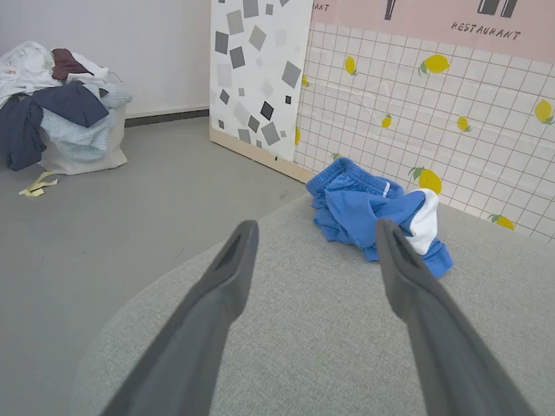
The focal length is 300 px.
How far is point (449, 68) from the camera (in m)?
0.861
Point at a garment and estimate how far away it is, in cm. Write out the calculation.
Pixel: (17, 141)
Endpoints: (6, 102), (36, 162)
Size in the image = √((36 - 6)² + (162 - 102)²) = 67 px
Physical size ≈ 21.8 cm
Depth = focal length · physical size / size in the image = 300 · 21.8 / 67 = 97.6 cm
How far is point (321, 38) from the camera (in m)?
1.049
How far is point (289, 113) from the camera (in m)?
1.249
